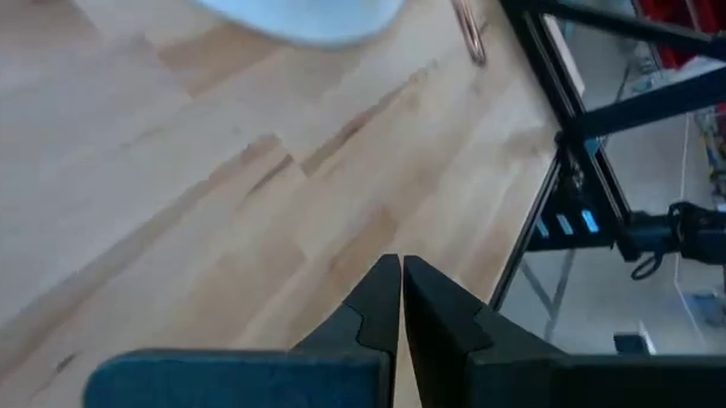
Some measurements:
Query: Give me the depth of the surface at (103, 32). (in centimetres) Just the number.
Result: 21.5
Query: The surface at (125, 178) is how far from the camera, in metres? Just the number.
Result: 0.210
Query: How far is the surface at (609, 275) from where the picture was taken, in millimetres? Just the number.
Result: 2844
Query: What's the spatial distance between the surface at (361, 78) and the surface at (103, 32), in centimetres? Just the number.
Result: 19.4
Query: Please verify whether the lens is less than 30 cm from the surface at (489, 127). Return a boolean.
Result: false
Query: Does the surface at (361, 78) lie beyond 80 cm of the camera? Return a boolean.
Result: false
